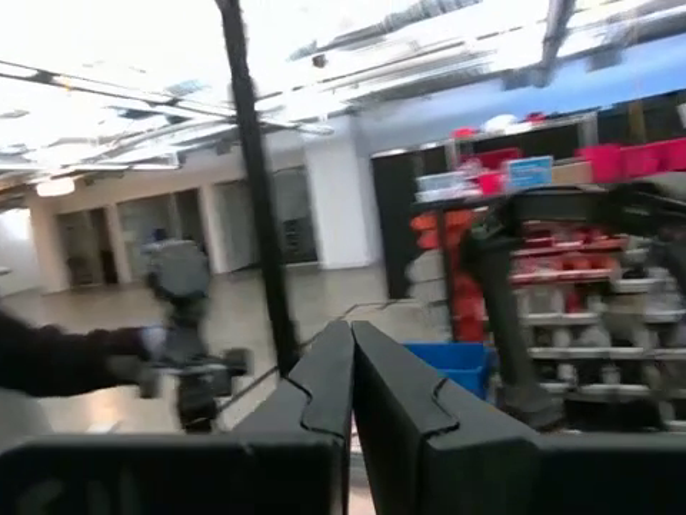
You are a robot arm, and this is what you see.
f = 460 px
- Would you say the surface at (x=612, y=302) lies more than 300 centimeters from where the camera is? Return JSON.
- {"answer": false}
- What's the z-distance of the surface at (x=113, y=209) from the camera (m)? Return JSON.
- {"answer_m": 5.405}
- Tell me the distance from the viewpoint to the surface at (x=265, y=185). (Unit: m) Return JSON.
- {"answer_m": 0.779}
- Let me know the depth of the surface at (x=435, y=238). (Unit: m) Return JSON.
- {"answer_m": 2.954}
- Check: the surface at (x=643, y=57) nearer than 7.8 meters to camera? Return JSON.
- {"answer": true}
